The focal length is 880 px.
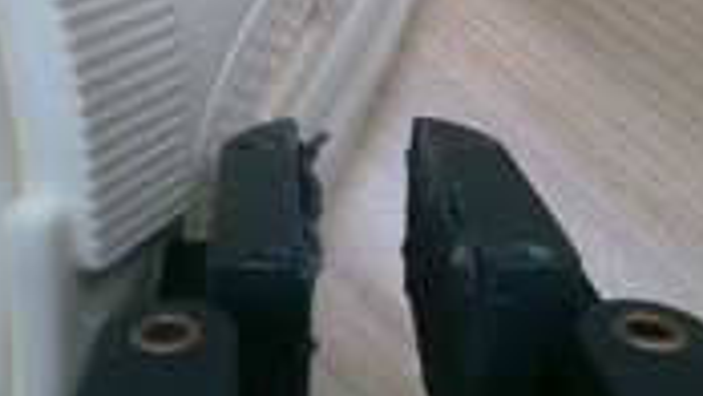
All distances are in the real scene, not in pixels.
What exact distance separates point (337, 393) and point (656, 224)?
59mm

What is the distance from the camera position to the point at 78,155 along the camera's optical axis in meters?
0.077

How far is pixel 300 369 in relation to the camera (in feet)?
0.260

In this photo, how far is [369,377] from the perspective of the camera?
0.465ft

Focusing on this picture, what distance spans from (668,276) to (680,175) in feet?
0.058

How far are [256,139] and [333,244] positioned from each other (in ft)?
0.181

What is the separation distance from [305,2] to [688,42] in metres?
0.081

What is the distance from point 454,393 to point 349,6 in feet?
0.192

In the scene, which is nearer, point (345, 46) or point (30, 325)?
point (30, 325)

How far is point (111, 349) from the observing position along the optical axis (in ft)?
0.226

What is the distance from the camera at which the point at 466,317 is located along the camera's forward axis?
0.081 meters

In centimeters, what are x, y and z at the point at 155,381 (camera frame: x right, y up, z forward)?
(-1.5, -1.4, 6.6)

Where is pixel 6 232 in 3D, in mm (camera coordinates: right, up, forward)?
(-32, -3, 78)

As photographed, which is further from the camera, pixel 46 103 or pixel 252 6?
pixel 252 6

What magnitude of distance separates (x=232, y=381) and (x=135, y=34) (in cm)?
3.4

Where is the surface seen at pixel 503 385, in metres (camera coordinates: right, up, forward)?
(0.013, -0.017, 0.081)

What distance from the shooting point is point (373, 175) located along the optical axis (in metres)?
0.151

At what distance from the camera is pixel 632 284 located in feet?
0.476

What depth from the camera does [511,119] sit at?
0.505 ft

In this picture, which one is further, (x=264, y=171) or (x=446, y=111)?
(x=446, y=111)

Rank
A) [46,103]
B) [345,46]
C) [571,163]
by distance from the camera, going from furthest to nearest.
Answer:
[571,163] → [345,46] → [46,103]

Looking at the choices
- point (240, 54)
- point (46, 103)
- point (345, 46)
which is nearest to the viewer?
point (46, 103)

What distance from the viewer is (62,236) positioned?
7.9 cm
